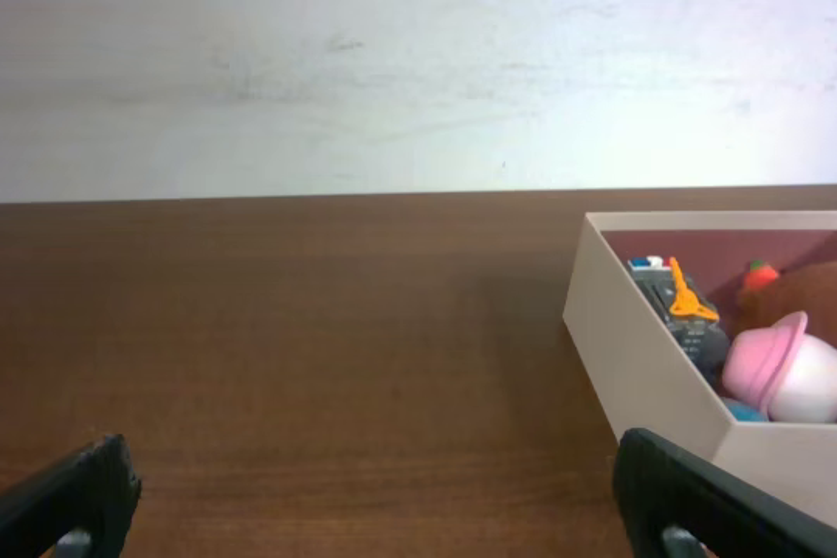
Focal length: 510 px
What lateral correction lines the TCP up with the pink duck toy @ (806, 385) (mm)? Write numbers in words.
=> Right: two hundred nine millimetres
